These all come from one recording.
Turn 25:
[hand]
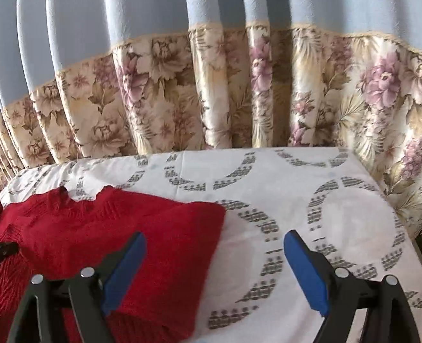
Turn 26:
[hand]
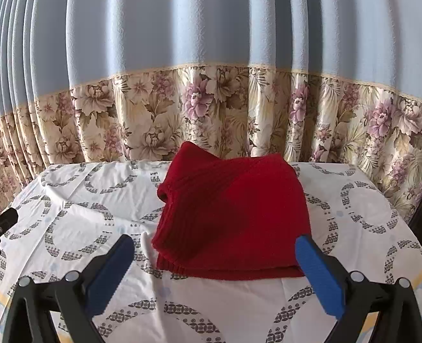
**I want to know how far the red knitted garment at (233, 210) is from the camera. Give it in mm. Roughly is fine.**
263 mm

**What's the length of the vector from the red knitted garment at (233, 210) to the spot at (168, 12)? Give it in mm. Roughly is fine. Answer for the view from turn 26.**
591 mm

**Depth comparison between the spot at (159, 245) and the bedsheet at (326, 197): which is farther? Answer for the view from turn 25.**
The bedsheet at (326, 197)

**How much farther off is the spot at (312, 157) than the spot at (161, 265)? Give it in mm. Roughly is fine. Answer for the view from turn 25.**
164 mm

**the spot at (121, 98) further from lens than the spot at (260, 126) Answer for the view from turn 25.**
Yes

